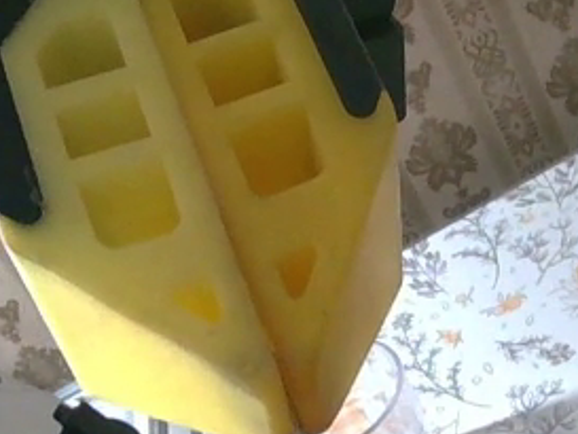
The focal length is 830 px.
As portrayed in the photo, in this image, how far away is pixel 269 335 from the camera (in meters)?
0.092

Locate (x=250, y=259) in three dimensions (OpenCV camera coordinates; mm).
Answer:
(-4, 5, 96)

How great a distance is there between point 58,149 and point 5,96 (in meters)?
0.011

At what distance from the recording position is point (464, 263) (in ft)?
2.070

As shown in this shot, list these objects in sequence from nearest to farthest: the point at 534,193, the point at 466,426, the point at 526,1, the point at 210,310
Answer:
the point at 210,310
the point at 466,426
the point at 534,193
the point at 526,1

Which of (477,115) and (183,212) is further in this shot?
(477,115)

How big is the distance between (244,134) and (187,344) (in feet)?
0.090

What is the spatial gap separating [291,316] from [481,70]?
2.180 feet

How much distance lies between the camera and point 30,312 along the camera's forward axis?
2.452ft

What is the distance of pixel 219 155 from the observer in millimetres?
101

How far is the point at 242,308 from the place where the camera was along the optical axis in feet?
0.302

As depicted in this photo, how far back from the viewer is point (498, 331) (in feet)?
1.814

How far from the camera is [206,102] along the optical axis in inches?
4.08

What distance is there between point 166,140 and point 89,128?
0.011 m

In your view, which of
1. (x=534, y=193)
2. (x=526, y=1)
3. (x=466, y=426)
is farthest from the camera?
(x=526, y=1)

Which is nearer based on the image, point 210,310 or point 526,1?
point 210,310

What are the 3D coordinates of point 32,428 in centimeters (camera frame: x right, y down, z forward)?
(-12.9, 10.6, 41.3)

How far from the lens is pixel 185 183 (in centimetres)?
9.8

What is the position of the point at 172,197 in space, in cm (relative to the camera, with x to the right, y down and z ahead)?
(-1.4, -0.2, 9.9)

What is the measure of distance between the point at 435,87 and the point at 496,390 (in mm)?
304

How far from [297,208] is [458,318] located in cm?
50.6

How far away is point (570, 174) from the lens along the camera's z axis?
0.655 metres
